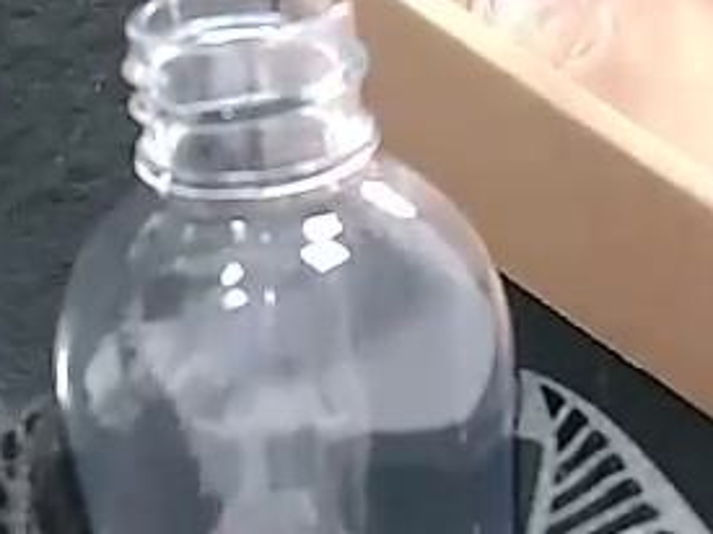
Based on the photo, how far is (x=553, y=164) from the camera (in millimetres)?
239

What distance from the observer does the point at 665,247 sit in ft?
0.783

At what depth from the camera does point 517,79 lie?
0.230m

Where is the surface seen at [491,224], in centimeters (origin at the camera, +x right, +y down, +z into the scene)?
(3.0, -0.9, 26.1)

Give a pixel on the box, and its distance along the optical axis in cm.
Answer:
(690, 260), 23.7 cm

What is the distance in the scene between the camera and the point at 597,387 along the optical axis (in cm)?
25.2

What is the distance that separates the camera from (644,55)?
1.013 feet

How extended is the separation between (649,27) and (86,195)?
0.521ft

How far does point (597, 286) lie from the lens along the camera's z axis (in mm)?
255

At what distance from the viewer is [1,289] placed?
0.741 feet

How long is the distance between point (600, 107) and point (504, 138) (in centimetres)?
2.1

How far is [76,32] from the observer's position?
265mm

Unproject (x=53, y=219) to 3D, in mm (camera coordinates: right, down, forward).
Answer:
(-62, -10, 237)
